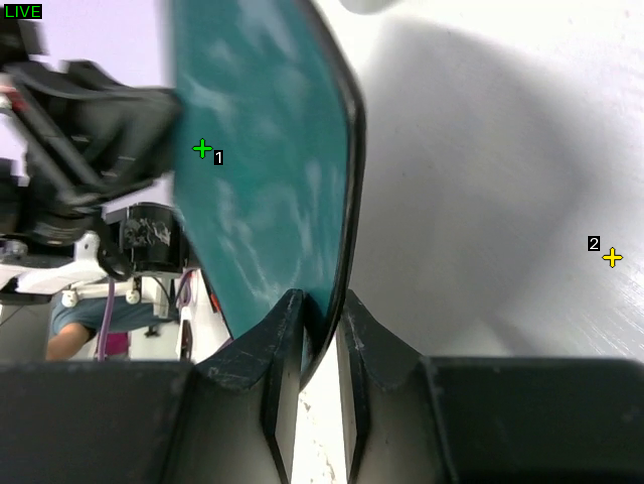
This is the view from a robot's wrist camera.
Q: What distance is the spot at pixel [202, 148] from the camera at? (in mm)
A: 217 millimetres
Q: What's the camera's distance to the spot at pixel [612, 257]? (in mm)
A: 114 millimetres
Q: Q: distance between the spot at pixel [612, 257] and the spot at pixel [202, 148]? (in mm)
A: 189 millimetres
